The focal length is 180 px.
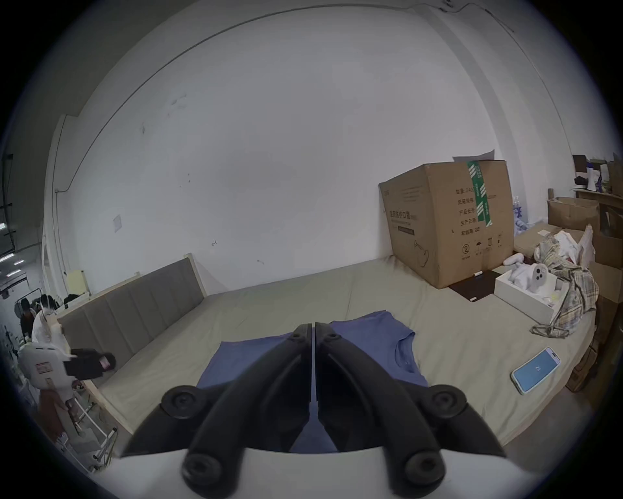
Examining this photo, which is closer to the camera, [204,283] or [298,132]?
[298,132]

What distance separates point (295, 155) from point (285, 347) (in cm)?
125.2

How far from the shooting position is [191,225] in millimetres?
1267

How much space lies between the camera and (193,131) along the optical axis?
1.106 meters

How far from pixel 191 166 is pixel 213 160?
0.213m

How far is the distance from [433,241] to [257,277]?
44.97 inches

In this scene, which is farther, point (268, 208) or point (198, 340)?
point (268, 208)

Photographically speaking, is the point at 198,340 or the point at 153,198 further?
the point at 153,198

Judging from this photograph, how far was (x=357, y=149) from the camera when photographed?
1.100 metres

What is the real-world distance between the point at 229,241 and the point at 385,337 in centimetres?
118.7

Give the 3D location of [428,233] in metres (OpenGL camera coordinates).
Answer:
(0.477, 0.068, -0.649)

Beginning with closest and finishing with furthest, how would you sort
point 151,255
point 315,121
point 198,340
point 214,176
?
point 198,340 → point 315,121 → point 214,176 → point 151,255

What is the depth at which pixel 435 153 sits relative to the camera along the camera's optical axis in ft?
3.457

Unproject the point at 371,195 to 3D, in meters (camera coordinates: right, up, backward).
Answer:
(0.402, 0.364, -1.158)

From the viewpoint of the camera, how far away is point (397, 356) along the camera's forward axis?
1.296 ft

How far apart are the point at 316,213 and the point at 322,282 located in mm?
455

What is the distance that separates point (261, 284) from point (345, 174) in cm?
97.3

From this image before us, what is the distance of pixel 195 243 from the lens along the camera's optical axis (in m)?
1.294

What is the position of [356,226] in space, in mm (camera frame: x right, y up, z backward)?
(303, 154, -1207)

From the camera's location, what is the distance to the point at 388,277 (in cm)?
88.3

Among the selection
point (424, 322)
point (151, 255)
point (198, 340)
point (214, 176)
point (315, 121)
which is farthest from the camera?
point (151, 255)

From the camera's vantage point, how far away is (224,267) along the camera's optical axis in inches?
51.89

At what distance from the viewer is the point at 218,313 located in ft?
3.098
